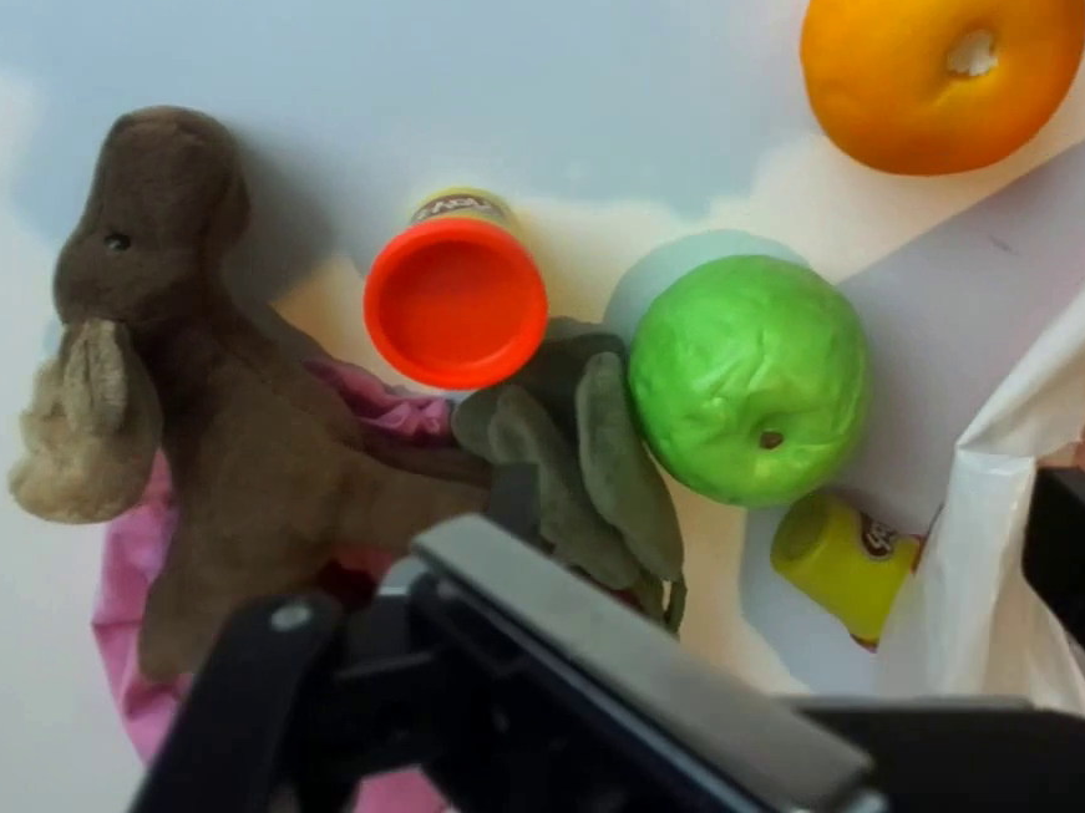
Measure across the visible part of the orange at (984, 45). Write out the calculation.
True size ≈ 7.1 cm
Endpoints: (801, 45), (1084, 45)
Size in the image = 1084 - 801 = 283 px
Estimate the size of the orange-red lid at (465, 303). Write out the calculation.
True size ≈ 5.5 cm
Endpoints: (364, 303), (546, 303)
Size in the image = 546 - 364 = 182 px
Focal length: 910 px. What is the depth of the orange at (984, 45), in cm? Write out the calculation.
Depth = focal length · true size / size in the image = 910 · 7.1 / 283 = 22.8 cm
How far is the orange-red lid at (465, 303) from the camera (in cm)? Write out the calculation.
Depth = focal length · true size / size in the image = 910 · 5.5 / 182 = 27.5 cm
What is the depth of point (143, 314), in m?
0.246
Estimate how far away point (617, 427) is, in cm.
28.0
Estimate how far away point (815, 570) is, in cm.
34.9
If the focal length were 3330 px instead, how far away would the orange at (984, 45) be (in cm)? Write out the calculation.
Depth = focal length · true size / size in the image = 3330 · 7.1 / 283 = 83.5 cm
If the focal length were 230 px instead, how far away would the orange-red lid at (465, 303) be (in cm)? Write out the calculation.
Depth = focal length · true size / size in the image = 230 · 5.5 / 182 = 7.0 cm
